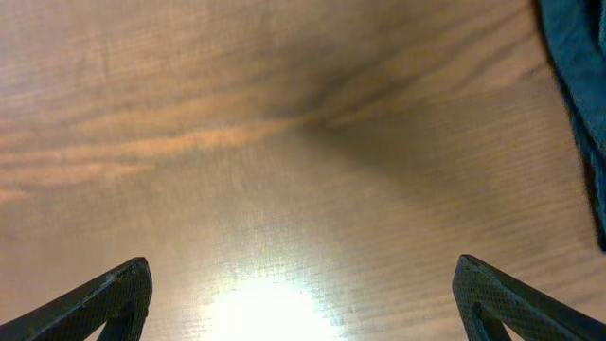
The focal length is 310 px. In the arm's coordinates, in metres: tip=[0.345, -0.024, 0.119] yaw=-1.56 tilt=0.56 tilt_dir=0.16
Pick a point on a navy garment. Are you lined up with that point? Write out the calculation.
Navy garment: pixel (573, 17)
Spot straight below the gripper: (317, 239)
Offset right in the picture ≈ 0.178 m
Offset up in the picture ≈ 0.154 m
Picture right, in the arm's axes = (cos(yaw), sin(yaw)) = (cos(-1.56), sin(-1.56)) = (0.011, -1.000)
Picture up, in the arm's axes = (-sin(yaw), cos(yaw)) = (1.000, 0.011)
Move = offset right × picture right + offset up × picture up = 0.178 × (0.011, -1.000) + 0.154 × (1.000, 0.011) = (0.156, -0.176) m
New position = tip + move = (0.345, -0.024) + (0.156, -0.176) = (0.501, -0.200) m
Distance to move = √(0.156² + (-0.176)²) = 0.235 m
Lined up (within 0.02 m)? 0.235 ≥ 0.02, so no
